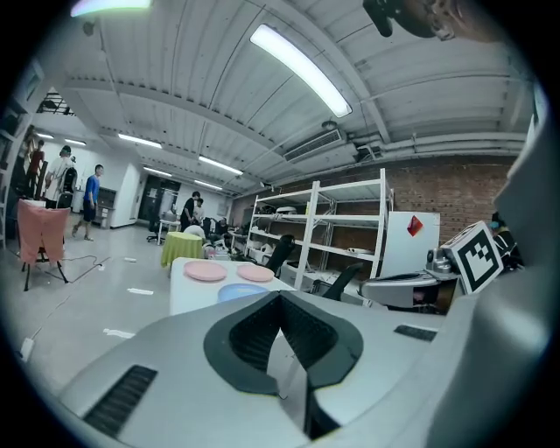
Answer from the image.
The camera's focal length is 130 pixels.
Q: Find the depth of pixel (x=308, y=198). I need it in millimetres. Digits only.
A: 2527
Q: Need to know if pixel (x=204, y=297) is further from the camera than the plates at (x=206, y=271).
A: no
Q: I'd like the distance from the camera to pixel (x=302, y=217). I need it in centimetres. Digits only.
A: 215.0
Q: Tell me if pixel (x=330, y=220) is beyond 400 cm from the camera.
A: no
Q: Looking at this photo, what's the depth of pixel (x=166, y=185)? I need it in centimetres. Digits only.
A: 480.4
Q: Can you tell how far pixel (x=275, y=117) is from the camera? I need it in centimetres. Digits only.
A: 188.3
